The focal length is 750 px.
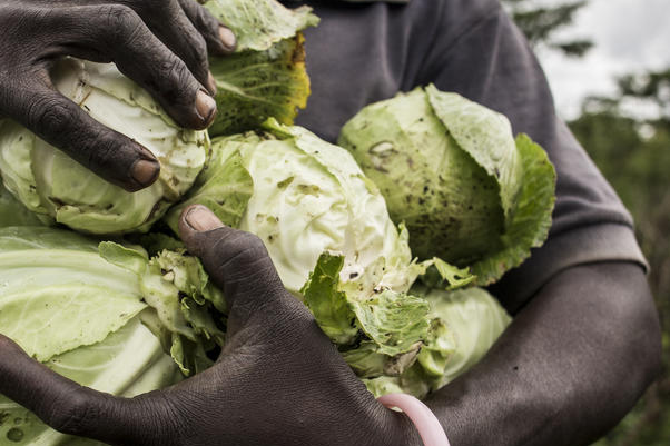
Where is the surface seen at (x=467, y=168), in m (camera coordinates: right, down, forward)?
(0.22, -0.09, 1.34)

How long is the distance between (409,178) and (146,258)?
0.48m

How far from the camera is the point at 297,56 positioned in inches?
48.7

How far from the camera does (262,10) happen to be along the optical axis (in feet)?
4.03

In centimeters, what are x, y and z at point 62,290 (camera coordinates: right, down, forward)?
(-40, 10, 105)

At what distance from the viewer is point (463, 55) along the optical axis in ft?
5.84

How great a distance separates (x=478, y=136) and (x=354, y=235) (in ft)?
1.09

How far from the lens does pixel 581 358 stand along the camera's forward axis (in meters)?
1.49

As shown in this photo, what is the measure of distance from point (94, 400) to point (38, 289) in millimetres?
217

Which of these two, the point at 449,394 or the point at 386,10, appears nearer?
the point at 449,394

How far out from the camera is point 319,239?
111cm

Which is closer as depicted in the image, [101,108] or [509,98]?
[101,108]

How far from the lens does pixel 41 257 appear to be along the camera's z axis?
1.08 meters

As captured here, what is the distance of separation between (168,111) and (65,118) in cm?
15

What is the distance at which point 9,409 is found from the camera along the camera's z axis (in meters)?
1.00

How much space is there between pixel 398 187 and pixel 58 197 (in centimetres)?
58

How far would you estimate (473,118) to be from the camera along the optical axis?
4.46 feet

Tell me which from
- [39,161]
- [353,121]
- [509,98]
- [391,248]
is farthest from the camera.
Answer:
[509,98]

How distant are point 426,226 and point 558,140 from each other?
0.54 m

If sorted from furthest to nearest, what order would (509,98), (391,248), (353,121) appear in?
(509,98), (353,121), (391,248)

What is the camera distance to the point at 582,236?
164 cm

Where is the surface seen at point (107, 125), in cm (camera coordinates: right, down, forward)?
(-31, -14, 101)

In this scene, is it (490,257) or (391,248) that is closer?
(391,248)
